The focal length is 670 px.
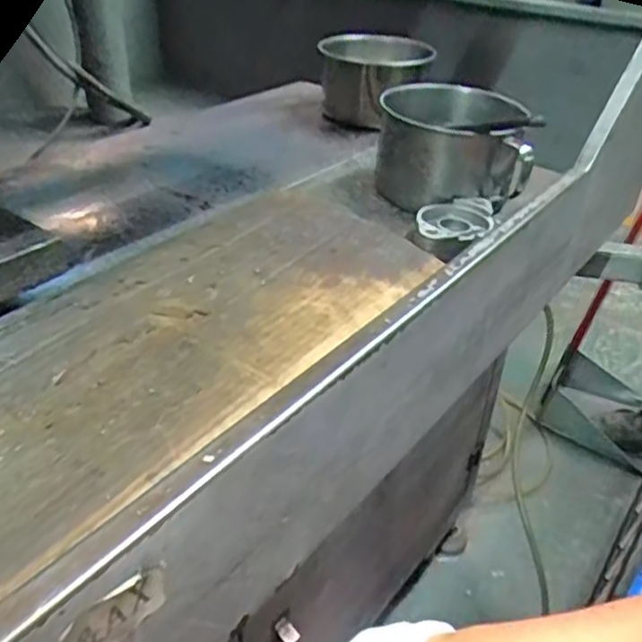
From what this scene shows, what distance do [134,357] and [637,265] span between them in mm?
879

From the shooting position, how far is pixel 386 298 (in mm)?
471

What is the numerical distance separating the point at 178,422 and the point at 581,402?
5.186 ft

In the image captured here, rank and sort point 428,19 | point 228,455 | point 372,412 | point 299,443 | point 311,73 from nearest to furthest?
point 228,455 → point 299,443 → point 372,412 → point 428,19 → point 311,73

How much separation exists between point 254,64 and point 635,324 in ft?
5.110

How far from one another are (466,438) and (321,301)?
2.280 feet

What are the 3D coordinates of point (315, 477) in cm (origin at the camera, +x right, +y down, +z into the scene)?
(-0.4, 9.5, 40.8)

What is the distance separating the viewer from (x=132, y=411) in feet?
1.189

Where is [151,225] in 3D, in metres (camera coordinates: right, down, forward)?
(-0.152, -0.085, 0.597)

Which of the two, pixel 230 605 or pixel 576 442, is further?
pixel 576 442

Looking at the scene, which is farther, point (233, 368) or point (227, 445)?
point (233, 368)

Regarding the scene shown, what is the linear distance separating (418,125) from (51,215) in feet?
1.092

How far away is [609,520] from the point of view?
1423 mm

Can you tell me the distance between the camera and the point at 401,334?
432 millimetres

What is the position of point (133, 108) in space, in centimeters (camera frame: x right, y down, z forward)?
(-31.3, -35.5, 111.4)

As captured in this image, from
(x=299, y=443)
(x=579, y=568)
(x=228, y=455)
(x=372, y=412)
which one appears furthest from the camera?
(x=579, y=568)

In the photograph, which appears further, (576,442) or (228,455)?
(576,442)

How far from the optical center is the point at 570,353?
165.6 cm

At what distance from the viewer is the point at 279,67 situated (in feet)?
4.022

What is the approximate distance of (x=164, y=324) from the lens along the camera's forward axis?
425 mm

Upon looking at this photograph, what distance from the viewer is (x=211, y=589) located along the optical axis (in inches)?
14.13

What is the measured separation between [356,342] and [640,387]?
5.243ft

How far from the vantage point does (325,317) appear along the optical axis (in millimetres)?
442
